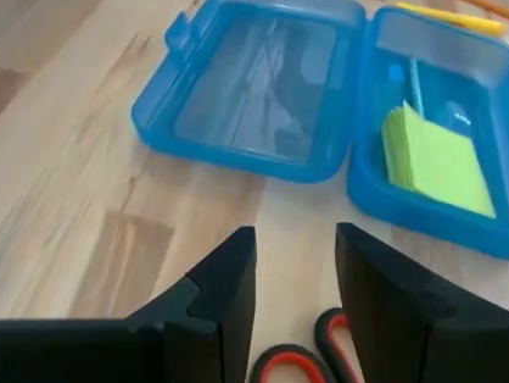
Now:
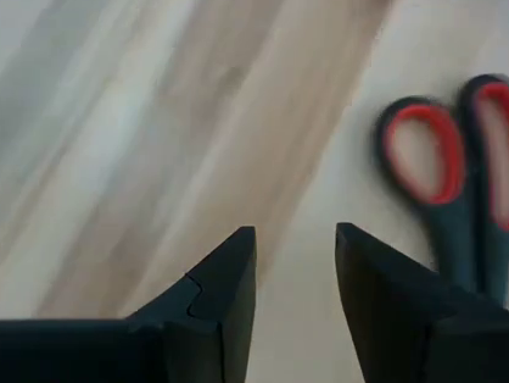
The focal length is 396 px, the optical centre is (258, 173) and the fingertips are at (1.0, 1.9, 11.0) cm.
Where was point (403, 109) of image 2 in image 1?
[277, 355]
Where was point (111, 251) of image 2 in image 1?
out of view
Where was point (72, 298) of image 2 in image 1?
out of view
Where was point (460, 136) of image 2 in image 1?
[328, 371]
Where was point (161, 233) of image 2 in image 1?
out of view
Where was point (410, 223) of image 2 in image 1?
out of view
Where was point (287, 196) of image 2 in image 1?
out of view
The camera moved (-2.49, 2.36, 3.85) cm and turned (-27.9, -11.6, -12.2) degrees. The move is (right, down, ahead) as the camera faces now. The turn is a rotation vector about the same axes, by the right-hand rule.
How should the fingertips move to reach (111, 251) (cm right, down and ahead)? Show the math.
Match in image 1: out of view, so can't triangulate
Depth by eye ~ 15.8 cm
Right of the camera = (x - centre x) * depth / focal length = (111 - 258) * 15.8 / 396 = -5.9 cm
Down from the camera = (y - centre y) * depth / focal length = (251 - 173) * 15.8 / 396 = 3.1 cm
From the fingertips = (right, down, depth) - fingertips = (-5.9, 3.1, 15.8) - (1.0, 1.9, 11.0) = (-6.9, 1.2, 4.8) cm
Between the fingers? no
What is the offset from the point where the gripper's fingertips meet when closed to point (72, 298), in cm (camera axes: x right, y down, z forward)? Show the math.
Match in image 1: out of view, so can't triangulate
Depth by eye ~ 15.3 cm
Right of the camera = (x - centre x) * depth / focal length = (72 - 258) * 15.3 / 396 = -7.2 cm
Down from the camera = (y - centre y) * depth / focal length = (298 - 173) * 15.3 / 396 = 4.8 cm
From the fingertips = (right, down, depth) - fingertips = (-7.2, 4.8, 15.3) - (1.0, 1.9, 11.0) = (-8.2, 2.9, 4.3) cm
Between the fingers? no
